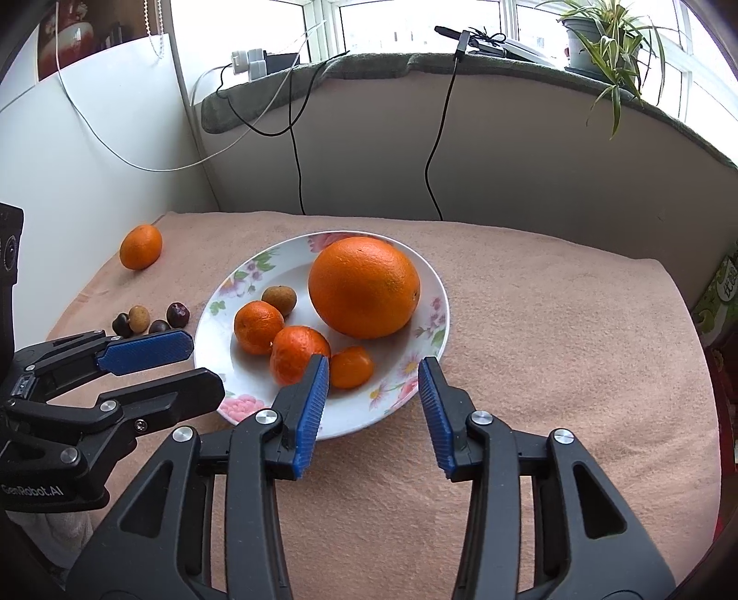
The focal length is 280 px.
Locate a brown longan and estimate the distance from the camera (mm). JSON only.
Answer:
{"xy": [279, 299], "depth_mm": 208}

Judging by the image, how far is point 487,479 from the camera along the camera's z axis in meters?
0.052

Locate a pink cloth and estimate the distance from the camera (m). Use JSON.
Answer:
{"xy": [553, 346], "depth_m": 0.175}

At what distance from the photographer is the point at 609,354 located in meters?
0.158

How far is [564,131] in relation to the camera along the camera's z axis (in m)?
0.275

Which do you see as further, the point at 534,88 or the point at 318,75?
the point at 318,75

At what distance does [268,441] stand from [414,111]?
0.403m

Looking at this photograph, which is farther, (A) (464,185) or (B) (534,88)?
(A) (464,185)

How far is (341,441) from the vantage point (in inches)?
5.83

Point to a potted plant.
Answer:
(600, 42)

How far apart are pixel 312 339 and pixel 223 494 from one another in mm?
116

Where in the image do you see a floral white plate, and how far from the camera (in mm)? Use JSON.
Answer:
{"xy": [207, 351], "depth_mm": 172}

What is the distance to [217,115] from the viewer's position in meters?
0.411

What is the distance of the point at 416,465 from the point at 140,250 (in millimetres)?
409

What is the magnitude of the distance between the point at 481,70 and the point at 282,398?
0.406 m

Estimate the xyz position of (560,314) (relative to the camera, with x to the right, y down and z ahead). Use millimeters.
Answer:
(154, 18, 194)

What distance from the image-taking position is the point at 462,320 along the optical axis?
0.203 m

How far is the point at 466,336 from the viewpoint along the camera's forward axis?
19.3cm

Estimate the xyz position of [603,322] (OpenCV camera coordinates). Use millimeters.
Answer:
(195, 26, 178)

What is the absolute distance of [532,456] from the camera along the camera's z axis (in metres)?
0.061

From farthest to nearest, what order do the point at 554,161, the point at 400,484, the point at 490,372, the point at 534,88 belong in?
the point at 554,161
the point at 534,88
the point at 490,372
the point at 400,484
